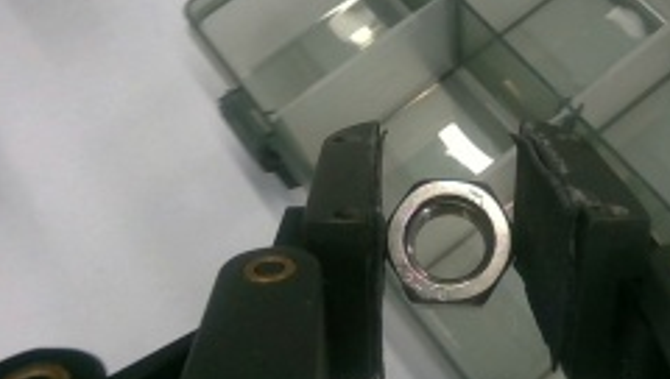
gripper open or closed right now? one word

Open

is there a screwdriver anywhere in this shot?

No, no screwdriver visible.

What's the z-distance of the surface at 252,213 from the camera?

Its depth is about 0.205 m.

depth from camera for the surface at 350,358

Somewhere near 0.081 m.

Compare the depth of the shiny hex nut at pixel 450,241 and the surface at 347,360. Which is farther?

I think the shiny hex nut at pixel 450,241.

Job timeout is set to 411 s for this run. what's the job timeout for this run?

411 s

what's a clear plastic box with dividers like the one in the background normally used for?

It's used for storing and sorting small parts.

